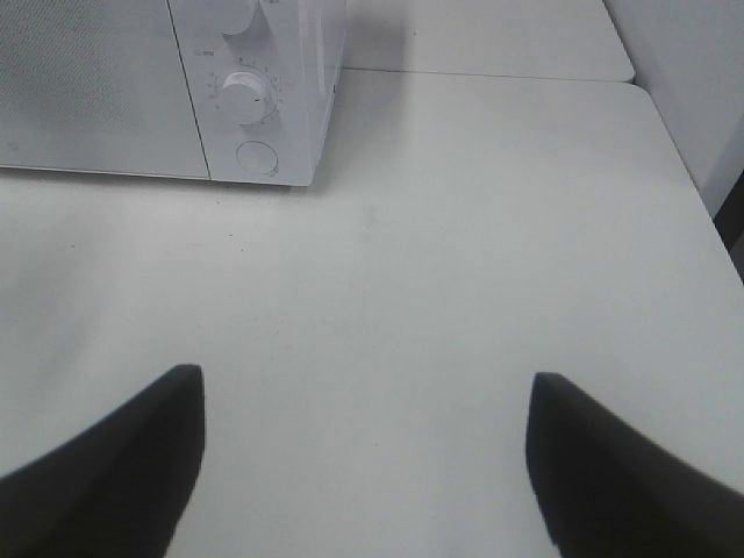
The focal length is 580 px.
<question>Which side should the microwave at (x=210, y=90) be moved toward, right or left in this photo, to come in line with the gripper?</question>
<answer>right</answer>
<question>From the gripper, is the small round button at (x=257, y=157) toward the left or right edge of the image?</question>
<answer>left</answer>
